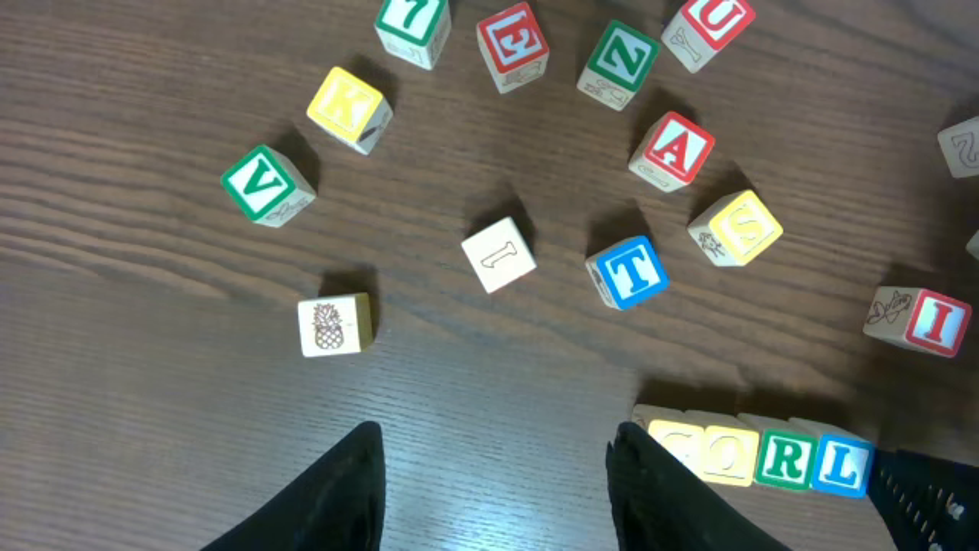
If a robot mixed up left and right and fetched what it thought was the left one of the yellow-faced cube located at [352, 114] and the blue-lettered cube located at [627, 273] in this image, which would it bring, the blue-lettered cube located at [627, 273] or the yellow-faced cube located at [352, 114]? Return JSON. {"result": "the blue-lettered cube"}
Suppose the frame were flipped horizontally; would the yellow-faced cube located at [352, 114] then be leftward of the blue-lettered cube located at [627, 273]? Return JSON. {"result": "no"}
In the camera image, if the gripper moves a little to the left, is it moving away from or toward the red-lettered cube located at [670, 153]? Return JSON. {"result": "away from"}
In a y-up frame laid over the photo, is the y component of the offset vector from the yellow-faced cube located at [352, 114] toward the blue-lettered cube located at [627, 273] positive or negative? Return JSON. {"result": "negative"}
